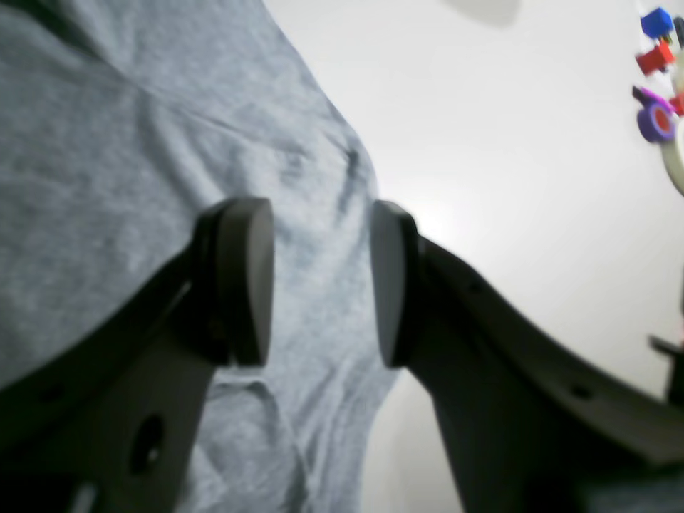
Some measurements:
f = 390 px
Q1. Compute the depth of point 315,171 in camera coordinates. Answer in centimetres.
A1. Measured from the camera, point 315,171 is 27.9 cm away.

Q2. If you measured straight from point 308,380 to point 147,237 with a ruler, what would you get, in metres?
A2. The straight-line distance between point 308,380 and point 147,237 is 0.132 m.

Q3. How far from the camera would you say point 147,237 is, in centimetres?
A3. From the lens, point 147,237 is about 21.5 cm away.

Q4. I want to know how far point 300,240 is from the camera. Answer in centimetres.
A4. The camera is separated from point 300,240 by 26.4 cm.

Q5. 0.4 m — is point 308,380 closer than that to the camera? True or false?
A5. true

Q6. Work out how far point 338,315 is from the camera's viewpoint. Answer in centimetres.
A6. Seen from the camera, point 338,315 lies at a depth of 26.9 cm.

